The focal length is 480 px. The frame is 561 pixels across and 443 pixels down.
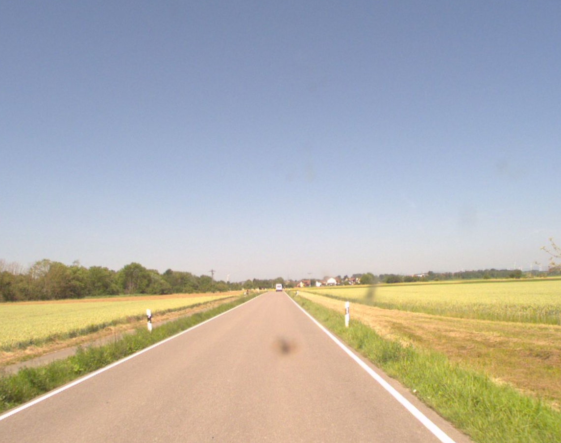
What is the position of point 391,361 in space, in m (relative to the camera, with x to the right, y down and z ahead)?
(2.03, 2.56, 8.50)

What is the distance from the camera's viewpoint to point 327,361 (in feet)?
30.9

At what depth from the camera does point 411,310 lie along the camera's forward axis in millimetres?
32759

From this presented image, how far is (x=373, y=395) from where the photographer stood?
6.39 metres

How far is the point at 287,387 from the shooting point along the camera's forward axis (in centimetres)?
694

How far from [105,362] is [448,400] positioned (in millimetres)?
7884

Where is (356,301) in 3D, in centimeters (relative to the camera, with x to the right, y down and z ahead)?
(809, 862, 5043)

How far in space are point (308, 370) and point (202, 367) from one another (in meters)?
2.20

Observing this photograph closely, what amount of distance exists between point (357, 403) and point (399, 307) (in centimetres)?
2938

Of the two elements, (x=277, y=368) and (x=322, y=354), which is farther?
(x=322, y=354)

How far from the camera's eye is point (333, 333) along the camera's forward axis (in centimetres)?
1528

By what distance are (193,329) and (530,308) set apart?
15.7 meters

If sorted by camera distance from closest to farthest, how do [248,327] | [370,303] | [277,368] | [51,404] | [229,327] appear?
[51,404], [277,368], [248,327], [229,327], [370,303]

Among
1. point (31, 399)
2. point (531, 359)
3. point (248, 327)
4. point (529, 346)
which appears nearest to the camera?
point (31, 399)

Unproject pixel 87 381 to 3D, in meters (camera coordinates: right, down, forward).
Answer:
(-3.59, 2.93, 8.48)

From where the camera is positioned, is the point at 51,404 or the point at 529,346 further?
the point at 529,346

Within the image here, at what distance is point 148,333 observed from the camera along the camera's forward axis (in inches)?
604

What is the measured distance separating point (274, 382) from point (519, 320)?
18.5 metres

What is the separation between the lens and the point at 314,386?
6.99 m

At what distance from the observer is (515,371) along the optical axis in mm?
10604

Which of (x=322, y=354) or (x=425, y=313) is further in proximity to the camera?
(x=425, y=313)

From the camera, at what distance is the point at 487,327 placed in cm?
2057

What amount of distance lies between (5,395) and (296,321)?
15294 millimetres
